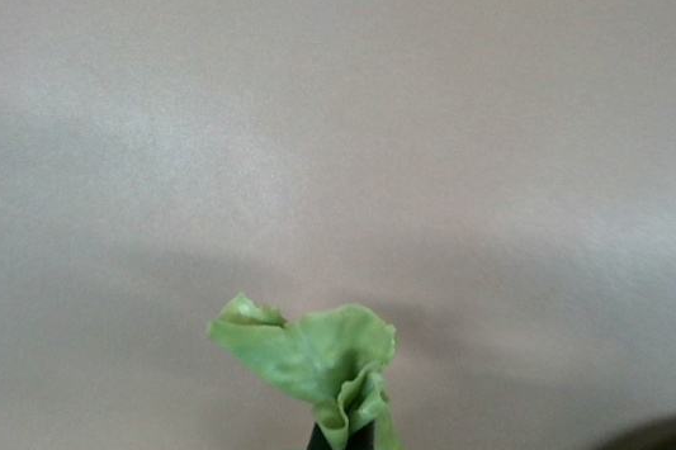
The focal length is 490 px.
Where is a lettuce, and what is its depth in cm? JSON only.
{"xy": [310, 366], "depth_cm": 14.6}
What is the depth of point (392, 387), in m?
0.26
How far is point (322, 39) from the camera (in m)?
0.24
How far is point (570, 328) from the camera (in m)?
0.25
